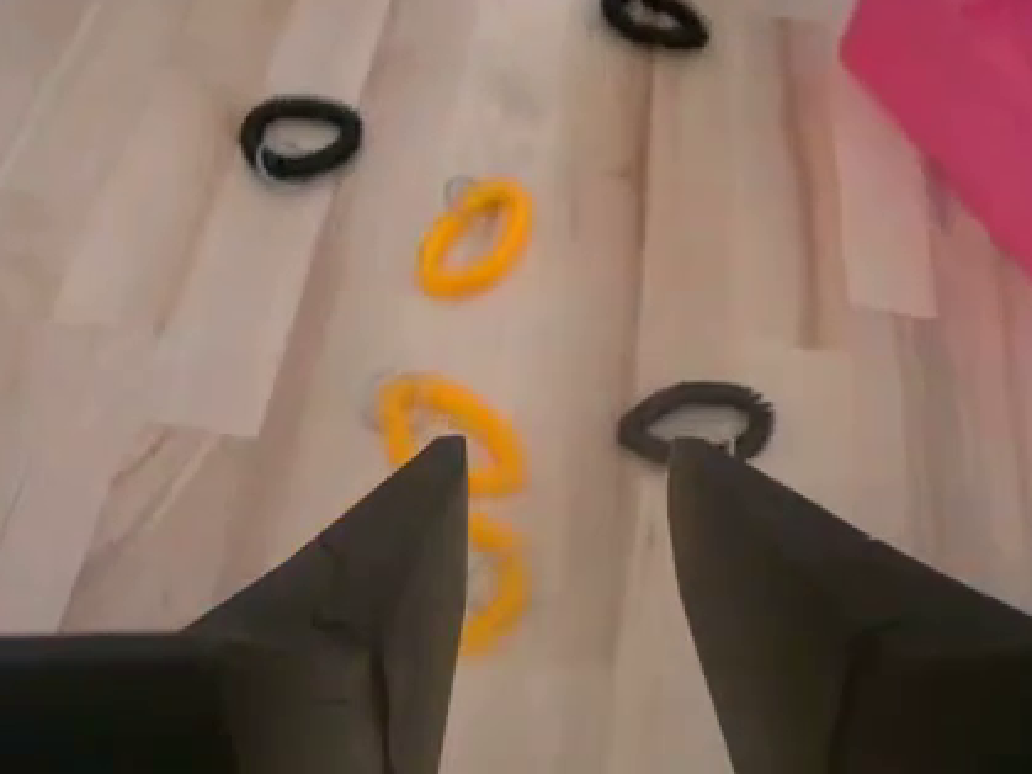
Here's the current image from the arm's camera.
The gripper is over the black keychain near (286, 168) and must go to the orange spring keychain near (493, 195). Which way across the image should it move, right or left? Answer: Right
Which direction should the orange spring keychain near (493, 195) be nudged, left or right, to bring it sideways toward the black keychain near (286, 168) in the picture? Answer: Left
